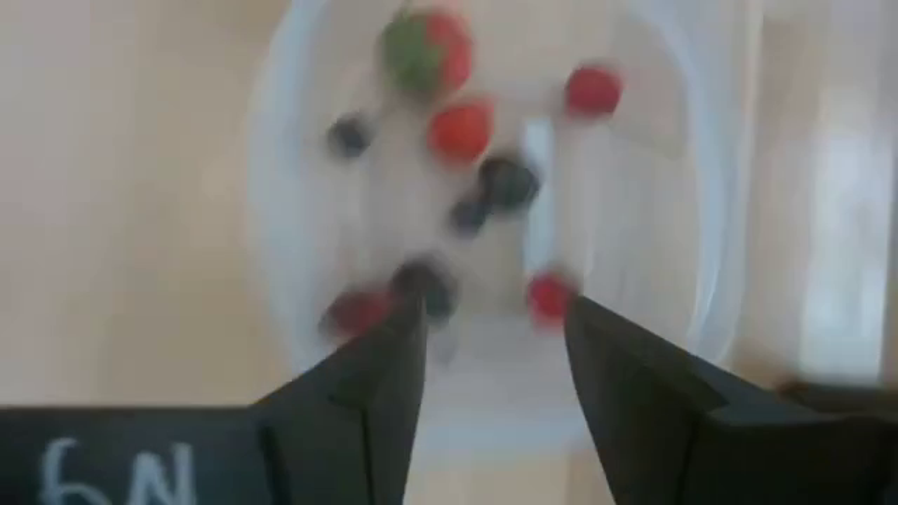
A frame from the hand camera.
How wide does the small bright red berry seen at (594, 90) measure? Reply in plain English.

It's about 0.9 inches across.

